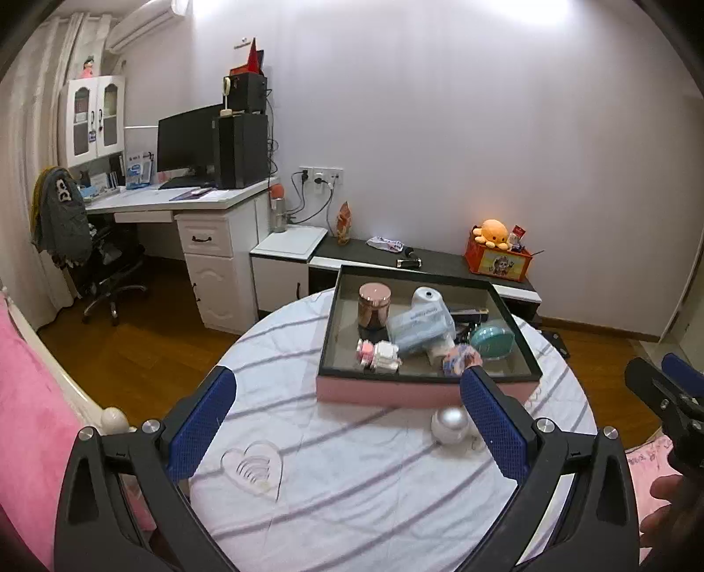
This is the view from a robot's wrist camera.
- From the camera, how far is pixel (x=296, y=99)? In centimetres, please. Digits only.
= 117.3
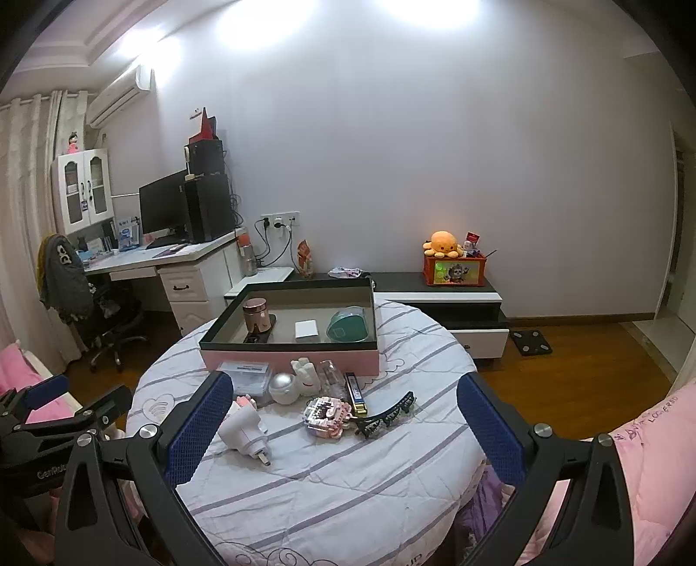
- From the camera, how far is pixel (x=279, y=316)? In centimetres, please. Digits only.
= 55.9
